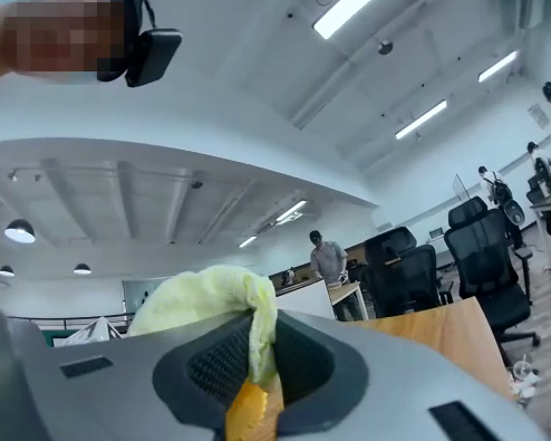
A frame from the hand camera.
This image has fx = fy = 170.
> What's the depth to the spot at pixel x=234, y=94?
A: 0.51 m
B: 1.34 m
C: 2.16 m
D: 0.83 m
C
> What's the depth to the spot at pixel x=358, y=151?
A: 3.97 m
B: 5.91 m
C: 2.66 m
D: 1.79 m
A
> What's the depth to the spot at pixel x=166, y=261?
A: 5.14 m
B: 1.07 m
C: 2.34 m
D: 11.29 m
A
> What's the depth to the spot at pixel x=250, y=147?
A: 0.17 m
B: 0.38 m
C: 0.83 m
D: 1.81 m
D
> What's the depth to the spot at pixel x=331, y=236?
A: 5.39 m
B: 8.75 m
A
> What's the depth to the spot at pixel x=380, y=252?
A: 0.62 m
B: 0.98 m
B
